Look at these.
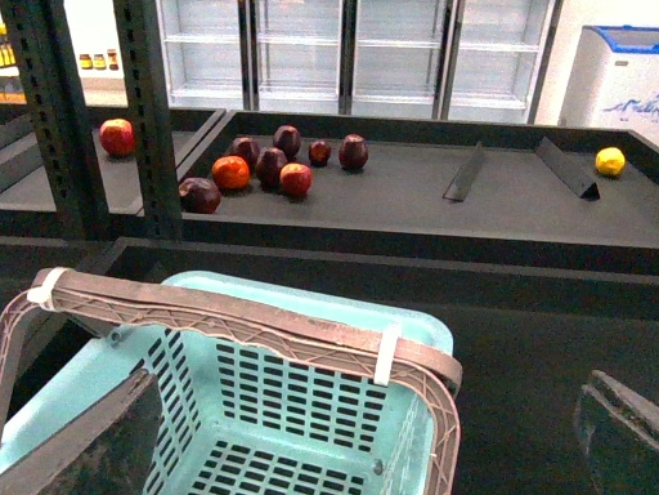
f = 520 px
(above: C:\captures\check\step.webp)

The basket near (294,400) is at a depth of 55 centimeters.
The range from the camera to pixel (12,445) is 35 centimeters.
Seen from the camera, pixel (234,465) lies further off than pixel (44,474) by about 48 centimeters.
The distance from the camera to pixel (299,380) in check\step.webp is 54 centimeters.
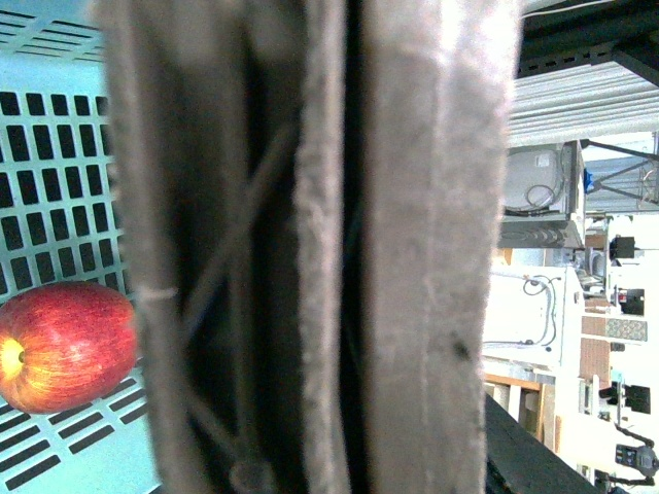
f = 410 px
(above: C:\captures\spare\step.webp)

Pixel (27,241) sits 25 centimeters from the camera.
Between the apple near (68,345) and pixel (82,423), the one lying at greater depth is pixel (82,423).
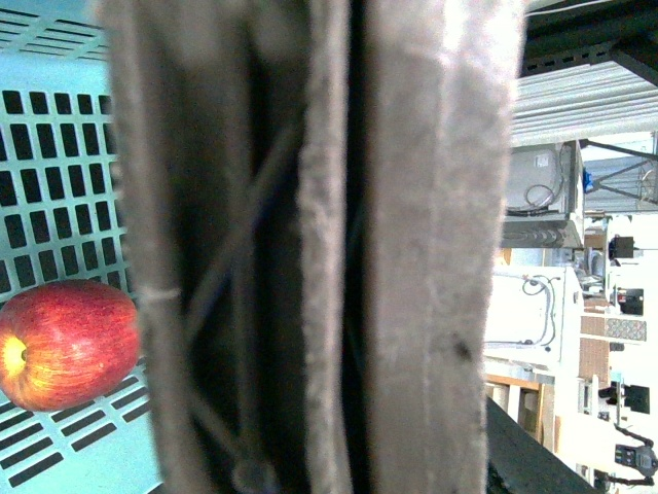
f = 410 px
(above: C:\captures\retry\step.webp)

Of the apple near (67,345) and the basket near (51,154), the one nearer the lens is the apple.
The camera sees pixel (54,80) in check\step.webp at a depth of 76 centimeters.
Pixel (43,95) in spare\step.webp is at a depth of 25 centimeters.
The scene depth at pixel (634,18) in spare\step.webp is 57 centimeters.
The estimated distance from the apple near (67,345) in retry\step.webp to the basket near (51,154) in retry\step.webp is 13 centimeters.
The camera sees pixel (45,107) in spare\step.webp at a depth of 25 centimeters.
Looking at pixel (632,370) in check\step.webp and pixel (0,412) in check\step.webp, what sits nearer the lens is pixel (0,412) in check\step.webp.
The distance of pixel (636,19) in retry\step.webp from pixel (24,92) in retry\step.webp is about 73 centimeters.
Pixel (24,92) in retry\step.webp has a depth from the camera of 24 centimeters.
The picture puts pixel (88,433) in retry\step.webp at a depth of 26 centimeters.
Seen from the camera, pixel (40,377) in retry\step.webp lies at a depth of 21 centimeters.
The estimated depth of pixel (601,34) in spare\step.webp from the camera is 59 centimeters.
